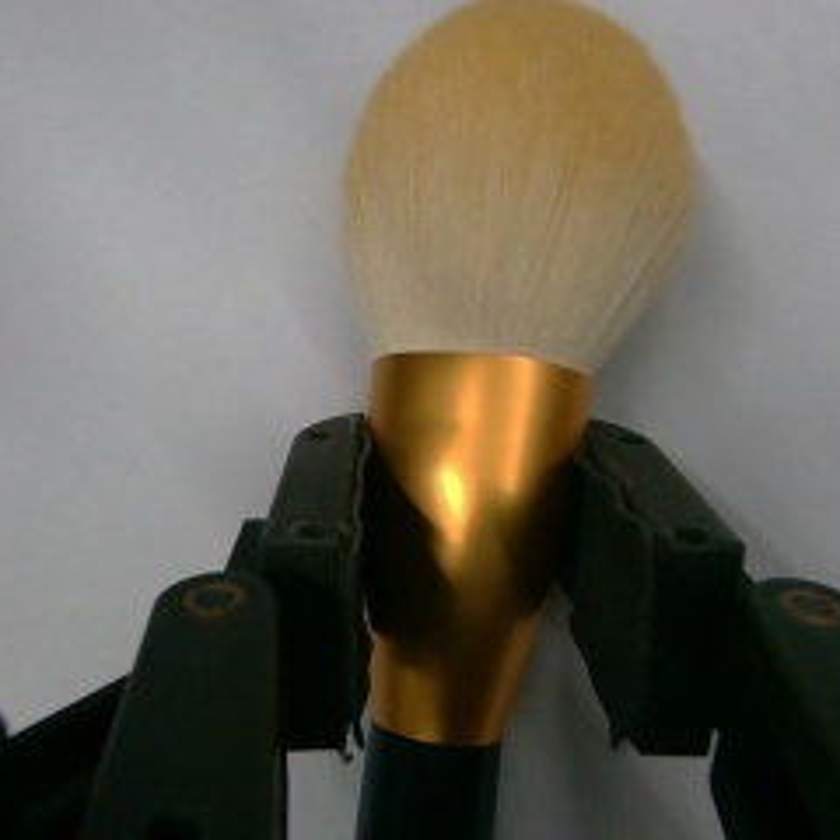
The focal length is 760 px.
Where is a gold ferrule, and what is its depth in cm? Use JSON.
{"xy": [477, 414], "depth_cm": 7.9}
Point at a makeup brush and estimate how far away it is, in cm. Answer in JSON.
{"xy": [519, 166], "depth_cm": 7.7}
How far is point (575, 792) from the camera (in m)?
0.11
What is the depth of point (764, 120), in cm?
12.5
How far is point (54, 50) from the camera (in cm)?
14.1
